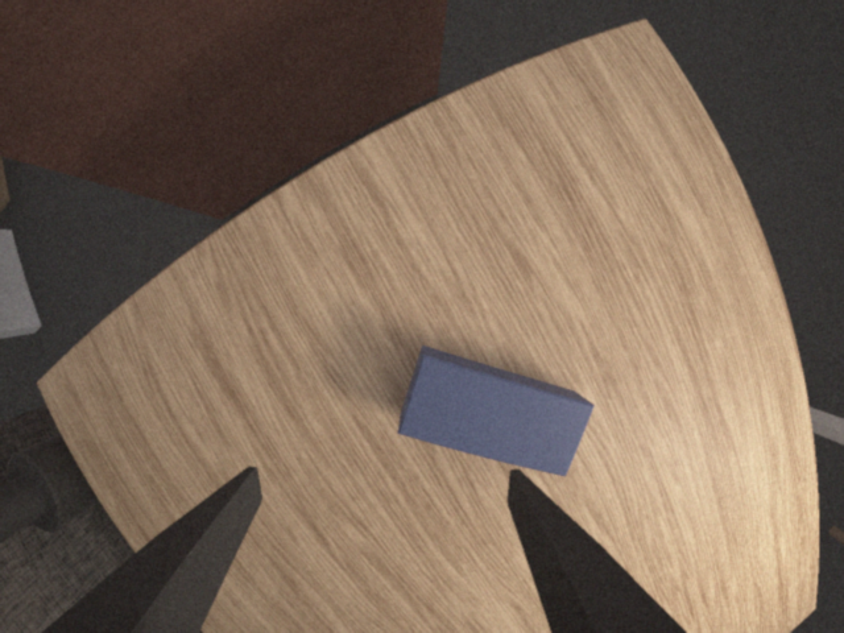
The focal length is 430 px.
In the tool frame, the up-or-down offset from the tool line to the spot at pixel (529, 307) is 4.7 cm up.
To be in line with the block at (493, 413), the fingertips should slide 6.0 cm to the right.
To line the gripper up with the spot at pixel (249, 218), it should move 10.1 cm to the left and 11.0 cm up.
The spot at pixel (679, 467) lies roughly 28.2 cm from the fingertips.
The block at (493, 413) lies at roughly 24.7 cm from the camera.
